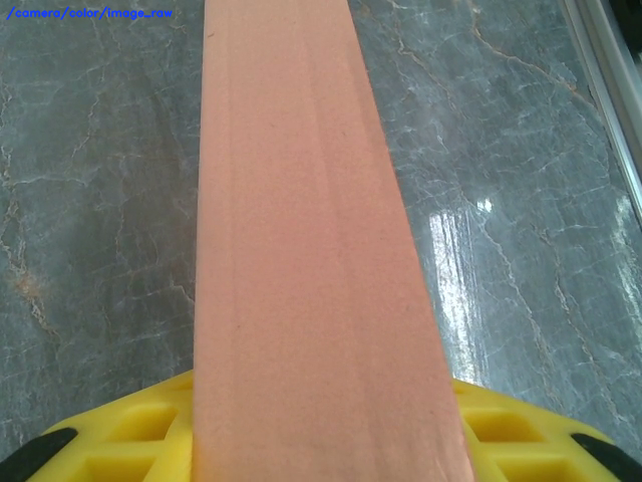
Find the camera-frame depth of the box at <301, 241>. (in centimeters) Around 7.2 centimeters.
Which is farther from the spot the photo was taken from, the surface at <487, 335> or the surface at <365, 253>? The surface at <487, 335>.
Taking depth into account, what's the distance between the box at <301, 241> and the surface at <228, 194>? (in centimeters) Around 1.8 centimeters.
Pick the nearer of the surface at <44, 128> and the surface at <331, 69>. The surface at <331, 69>.
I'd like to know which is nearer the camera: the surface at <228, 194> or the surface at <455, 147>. The surface at <228, 194>.
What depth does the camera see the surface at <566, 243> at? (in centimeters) Around 23.9 centimeters.
